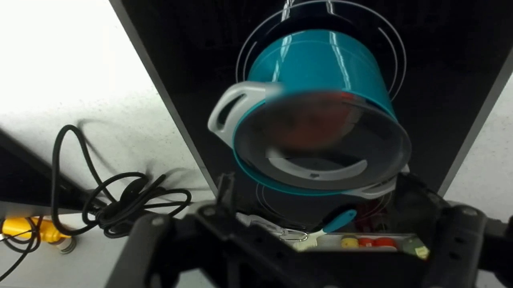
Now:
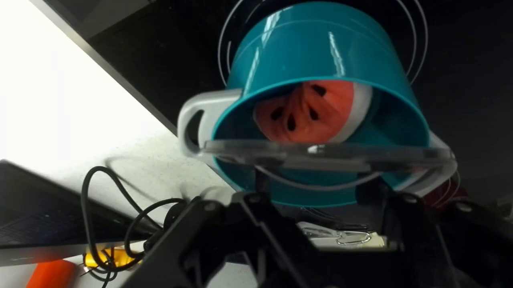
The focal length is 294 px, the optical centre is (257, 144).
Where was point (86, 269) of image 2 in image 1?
[2, 236]
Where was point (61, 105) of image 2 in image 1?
[58, 54]
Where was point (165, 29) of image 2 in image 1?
[202, 14]
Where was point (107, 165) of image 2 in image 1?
[79, 125]
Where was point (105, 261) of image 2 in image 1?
[28, 229]
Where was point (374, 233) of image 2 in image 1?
[313, 234]
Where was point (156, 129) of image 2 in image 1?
[150, 100]
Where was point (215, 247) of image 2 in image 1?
on the gripper
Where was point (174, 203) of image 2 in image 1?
[135, 178]
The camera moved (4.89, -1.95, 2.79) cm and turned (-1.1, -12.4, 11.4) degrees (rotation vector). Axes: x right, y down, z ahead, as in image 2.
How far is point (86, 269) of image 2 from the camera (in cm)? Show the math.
In image 1: (2, 236)
Lens distortion: small
With the camera's turn undone = (2, 236) rotated by (1.1, 12.4, -11.4) degrees = (116, 254)
Shift in x = 116 - 86 = 30 px
Pixels from centre = 116 - 257 = -141 px
Depth = (focal length × move right - pixels from centre × move ahead) / shift = (294 × 4.89 - (-141) × 2.79) / 30 = (1437.66 - (-393.39)) / 30 = 1831.05 / 30 = 61.0 cm
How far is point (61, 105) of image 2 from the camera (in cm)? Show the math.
In image 1: (58, 54)
Lens distortion: small
With the camera's turn undone = (58, 54) rotated by (1.1, 12.4, -11.4) degrees = (127, 89)
Shift in x = 127 - 61 = 66 px
Pixels from centre = 127 - 257 = -130 px
Depth = (focal length × move right - pixels from centre × move ahead) / shift = (294 × 4.89 - (-130) × 2.79) / 66 = (1437.66 - (-362.7)) / 66 = 1800.36 / 66 = 27.3 cm
